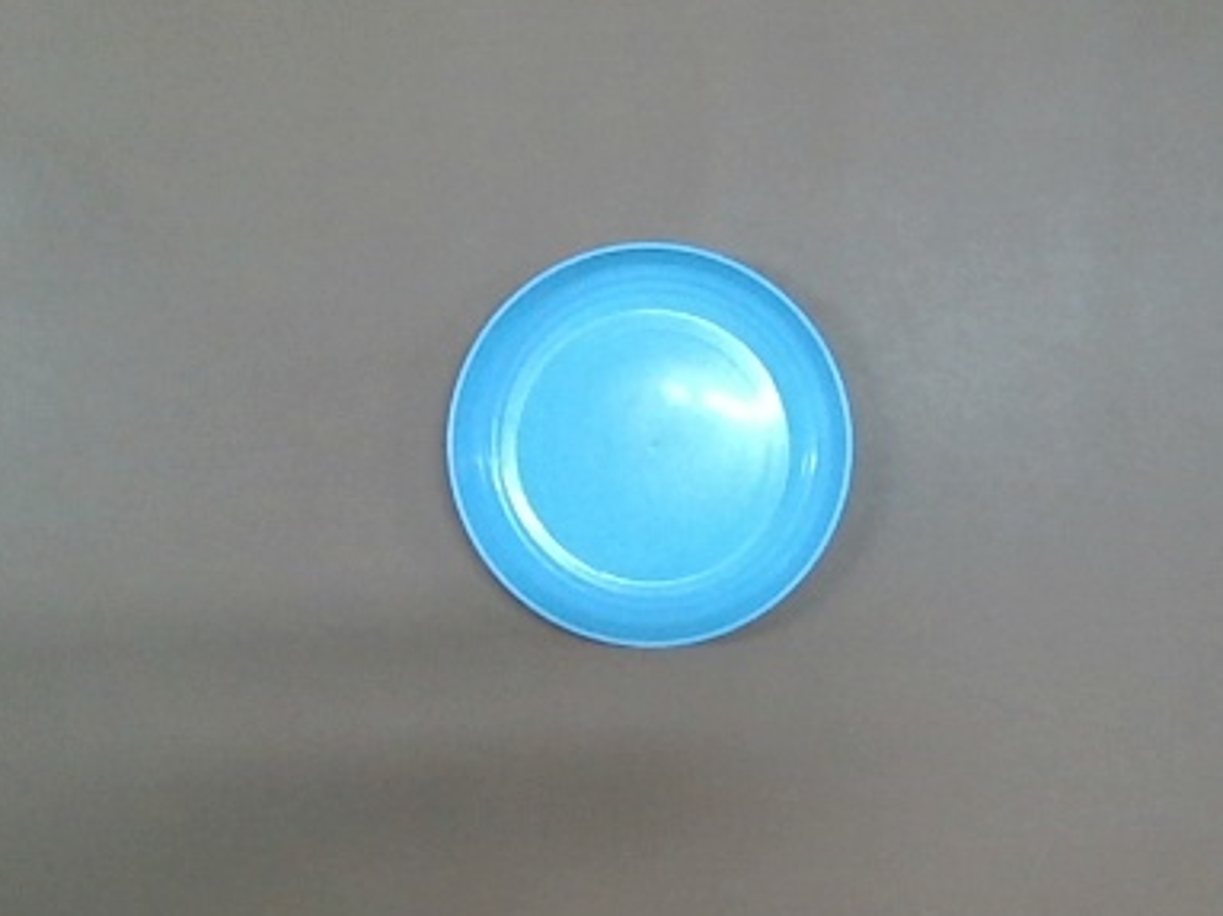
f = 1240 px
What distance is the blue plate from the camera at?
0.62 metres
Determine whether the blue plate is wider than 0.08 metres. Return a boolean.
true
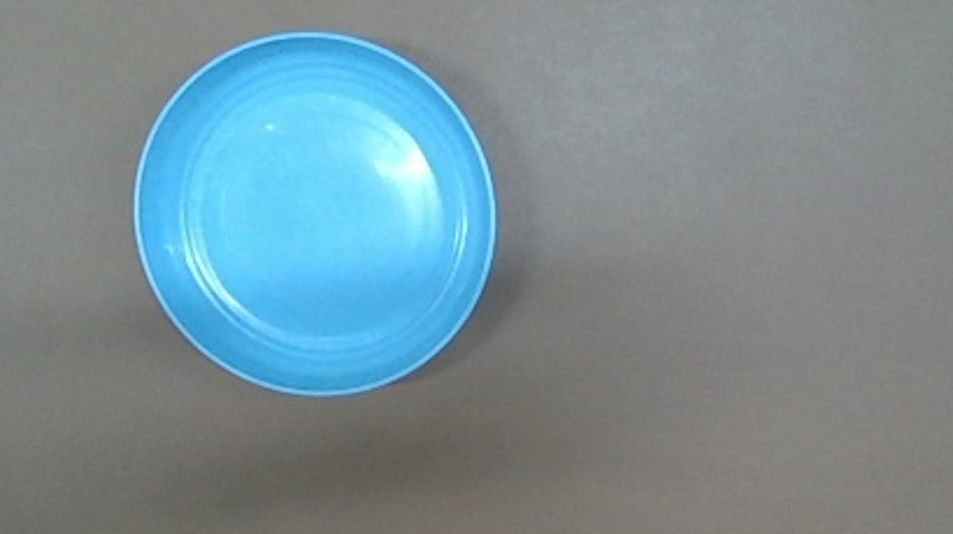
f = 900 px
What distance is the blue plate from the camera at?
0.51 metres
